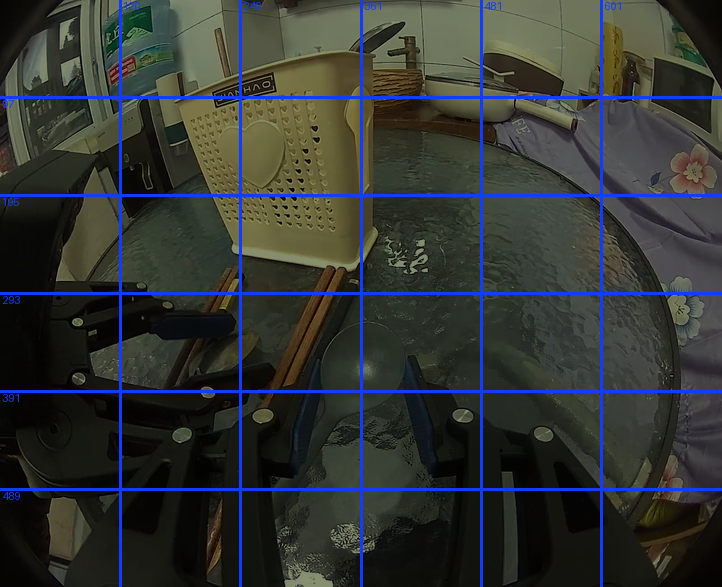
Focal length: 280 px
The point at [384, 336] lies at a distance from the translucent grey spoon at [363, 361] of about 15 mm.
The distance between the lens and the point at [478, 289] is 193 mm.
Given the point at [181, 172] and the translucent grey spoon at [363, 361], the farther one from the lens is the point at [181, 172].
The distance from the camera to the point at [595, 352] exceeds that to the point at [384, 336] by 21 mm.
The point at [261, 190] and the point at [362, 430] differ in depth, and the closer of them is the point at [362, 430].
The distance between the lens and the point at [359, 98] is 140 mm.
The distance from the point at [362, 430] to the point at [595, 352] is 169 mm.
